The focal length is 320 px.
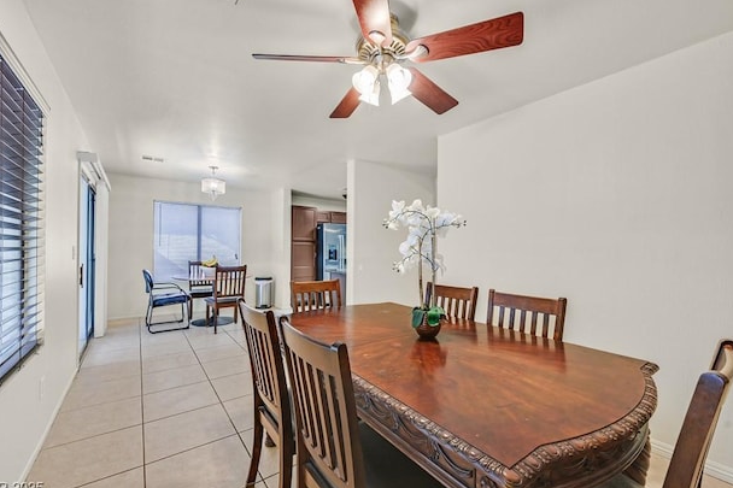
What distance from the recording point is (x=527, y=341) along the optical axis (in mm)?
1513

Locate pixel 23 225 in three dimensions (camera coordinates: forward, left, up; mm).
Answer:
(1584, 1746, 91)

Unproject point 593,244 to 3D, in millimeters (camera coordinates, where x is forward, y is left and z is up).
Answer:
(2233, -1581, -2)

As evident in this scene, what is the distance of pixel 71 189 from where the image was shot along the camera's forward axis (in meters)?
2.51

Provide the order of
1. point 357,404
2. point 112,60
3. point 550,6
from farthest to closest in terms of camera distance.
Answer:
point 112,60 > point 550,6 > point 357,404

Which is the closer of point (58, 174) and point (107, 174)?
point (58, 174)

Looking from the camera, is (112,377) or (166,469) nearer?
(166,469)

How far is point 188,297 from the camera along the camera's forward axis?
4.65 meters

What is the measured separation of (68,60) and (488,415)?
2974 mm

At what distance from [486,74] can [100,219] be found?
15.8 feet

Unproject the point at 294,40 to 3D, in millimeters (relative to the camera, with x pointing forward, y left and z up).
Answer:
(1807, 410, 1160)

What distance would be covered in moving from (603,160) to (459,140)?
1275 millimetres

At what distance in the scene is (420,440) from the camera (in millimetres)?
830

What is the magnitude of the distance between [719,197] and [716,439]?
1.33 m

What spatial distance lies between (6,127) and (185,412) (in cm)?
199

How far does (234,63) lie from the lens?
202 centimetres

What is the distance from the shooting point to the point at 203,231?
5.93 metres

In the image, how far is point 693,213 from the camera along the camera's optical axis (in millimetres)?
1858

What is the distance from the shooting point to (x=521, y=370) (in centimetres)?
114

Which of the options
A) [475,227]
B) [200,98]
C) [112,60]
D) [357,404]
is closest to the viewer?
[357,404]

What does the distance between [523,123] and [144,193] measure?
5722mm

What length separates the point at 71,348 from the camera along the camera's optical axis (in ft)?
8.76

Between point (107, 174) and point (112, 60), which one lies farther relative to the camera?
point (107, 174)
